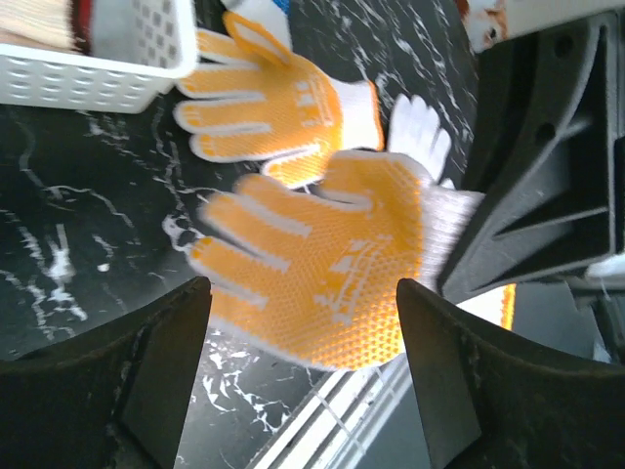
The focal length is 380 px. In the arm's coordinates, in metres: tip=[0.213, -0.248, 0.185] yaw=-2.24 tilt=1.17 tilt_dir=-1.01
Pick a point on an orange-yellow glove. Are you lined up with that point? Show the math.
Orange-yellow glove: pixel (307, 269)
Where the gripper would land, going straight down: (252, 289)
Gap right in the image ≈ 0.018 m
Gap up in the image ≈ 0.009 m
Image right, in the arm's axes = (cos(yaw), sin(yaw)) = (cos(-2.24), sin(-2.24)) = (-0.620, -0.784)
Image up, in the arm's axes = (-sin(yaw), cos(yaw)) = (0.784, -0.620)
Move = gap right × image right + gap up × image up = 0.018 × (-0.620, -0.784) + 0.009 × (0.784, -0.620) = (-0.004, -0.020) m
Goal = tip + move = (0.213, -0.248) + (-0.004, -0.020) = (0.209, -0.268) m
Distance to move = √((-0.004)² + (-0.020)²) = 0.02040 m
Lined up (within 0.02 m)? 0.02040 ≥ 0.02, so no
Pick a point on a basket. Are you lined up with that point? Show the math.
Basket: pixel (44, 78)
Where the gripper would land, going straight down: (252, 289)
Gap right in the image ≈ -0.091 m
Gap up in the image ≈ 0.115 m
Image right, in the arm's axes = (cos(yaw), sin(yaw)) = (cos(-2.24), sin(-2.24)) = (-0.620, -0.784)
Image up, in the arm's axes = (-sin(yaw), cos(yaw)) = (0.784, -0.620)
Move = gap right × image right + gap up × image up = -0.091 × (-0.620, -0.784) + 0.115 × (0.784, -0.620) = (0.147, 0.000) m
Goal = tip + move = (0.213, -0.248) + (0.147, 0.000) = (0.360, -0.248) m
Distance to move = √(0.147² + 0.000²) = 0.147 m
Lined up (within 0.02 m)? 0.147 ≥ 0.02, so no
